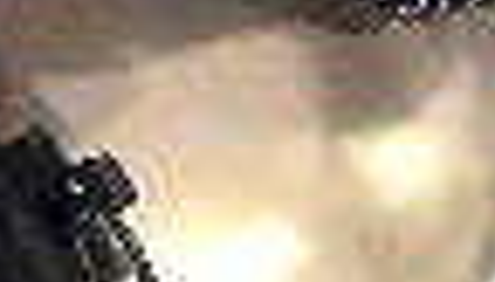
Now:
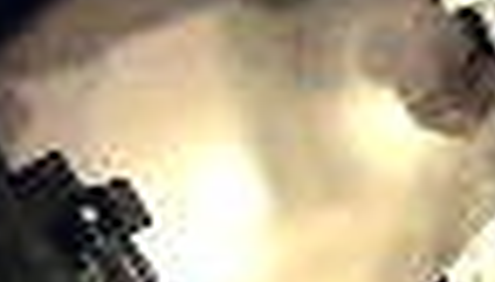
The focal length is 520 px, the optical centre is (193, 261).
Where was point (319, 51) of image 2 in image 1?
[343, 65]
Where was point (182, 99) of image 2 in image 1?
[193, 110]
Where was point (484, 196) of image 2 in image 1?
out of view
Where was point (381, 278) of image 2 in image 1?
out of view
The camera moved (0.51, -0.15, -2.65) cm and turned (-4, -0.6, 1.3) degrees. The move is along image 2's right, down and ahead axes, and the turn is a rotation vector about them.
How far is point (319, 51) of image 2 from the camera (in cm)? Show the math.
Match in image 1: (343, 65)
Lens distortion: too large to triangulate
Depth by eye ~ 22.5 cm
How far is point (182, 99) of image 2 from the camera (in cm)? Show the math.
Match in image 1: (193, 110)
Lens distortion: small
Corrected for the turn = (193, 110) rotated by (4, 0.6, -1.3) degrees = (195, 70)
Disparity in y = 70 - 99 = -29 px
Pixels from centre = 70 - 261 = -191 px
Depth = (focal length * move down - pixels from centre * move ahead) / disparity = (520 * (-0.15) - (-191) * (-2.65)) / (-29) = (-78 - 506.15) / (-29) = -584.15 / (-29) = 20.1 cm
